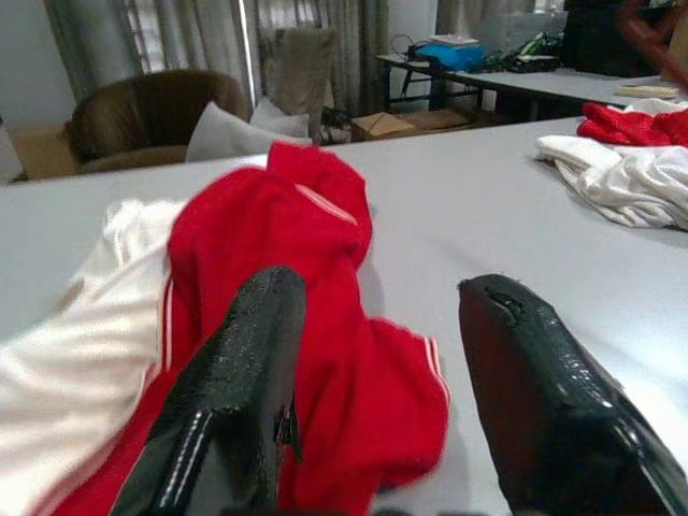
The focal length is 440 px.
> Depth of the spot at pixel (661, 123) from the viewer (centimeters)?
69.6 centimeters
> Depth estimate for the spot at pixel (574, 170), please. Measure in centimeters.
55.9 centimeters
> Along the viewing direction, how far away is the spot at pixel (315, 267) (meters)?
0.269 meters
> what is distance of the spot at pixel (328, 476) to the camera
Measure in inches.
6.6 inches
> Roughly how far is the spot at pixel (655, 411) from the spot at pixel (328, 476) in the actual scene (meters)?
0.192 meters
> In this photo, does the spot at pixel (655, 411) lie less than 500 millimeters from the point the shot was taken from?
yep
